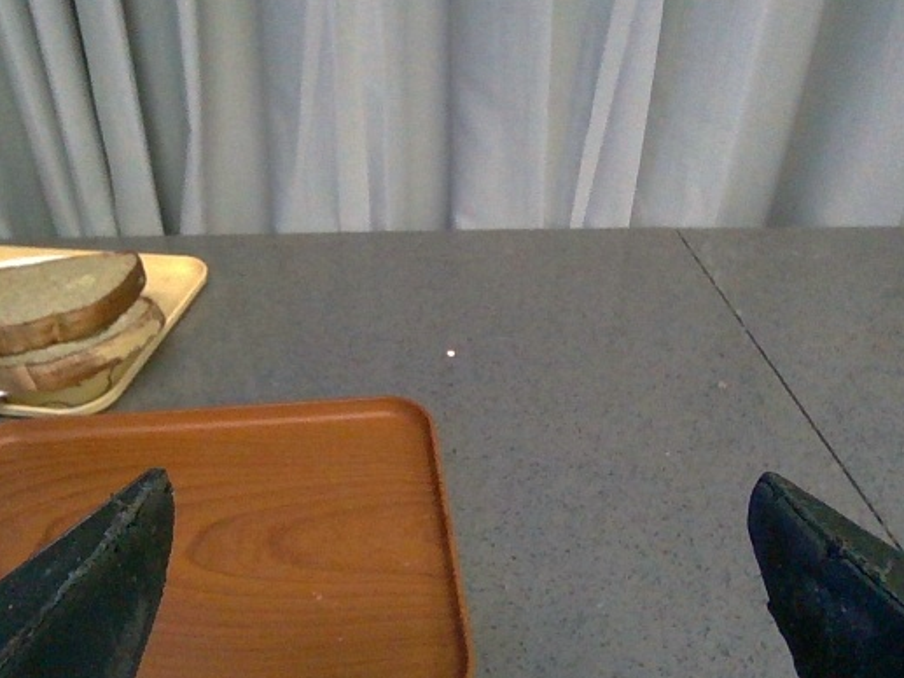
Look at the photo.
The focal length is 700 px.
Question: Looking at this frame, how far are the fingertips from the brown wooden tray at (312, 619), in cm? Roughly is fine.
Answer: 28cm

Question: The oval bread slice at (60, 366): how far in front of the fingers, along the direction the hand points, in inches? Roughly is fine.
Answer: 12in

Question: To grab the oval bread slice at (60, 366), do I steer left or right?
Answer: Left

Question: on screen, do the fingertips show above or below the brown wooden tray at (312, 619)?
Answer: Above

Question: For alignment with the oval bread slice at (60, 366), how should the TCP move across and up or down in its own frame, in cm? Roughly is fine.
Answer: 24cm to the left / 18cm down

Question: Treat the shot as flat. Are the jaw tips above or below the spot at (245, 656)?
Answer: Above

